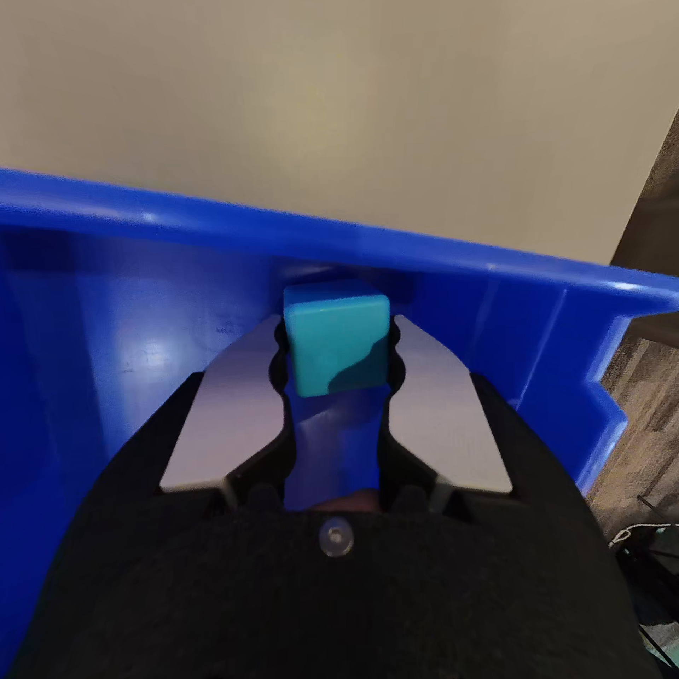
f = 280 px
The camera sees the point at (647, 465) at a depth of 1639 mm.
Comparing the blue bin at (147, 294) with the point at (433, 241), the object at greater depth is the blue bin at (147, 294).
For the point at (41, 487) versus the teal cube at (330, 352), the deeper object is the point at (41, 487).
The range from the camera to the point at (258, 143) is 122 mm.
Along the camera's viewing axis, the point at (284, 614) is 41 mm out.
